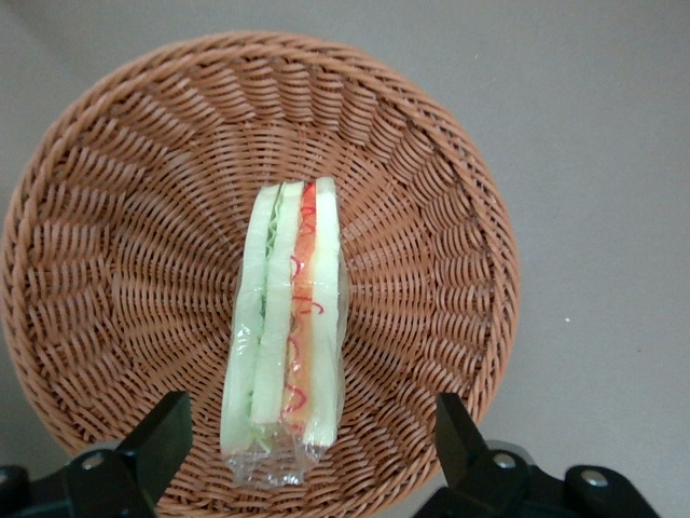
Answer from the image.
<question>How far off is the sandwich at <286, 323> from whoever took this picture? Reply in plain English.</question>
<answer>It's 18.8 cm away.</answer>
<question>I need to center on the sandwich at <286, 323>. Shift left or right? Reply in plain English.</question>
<answer>Left, that's it.</answer>
<question>fingertips—the basket at <432, 217> distance? Reply in plain English.</question>
<answer>Estimated at 14.9 cm.</answer>
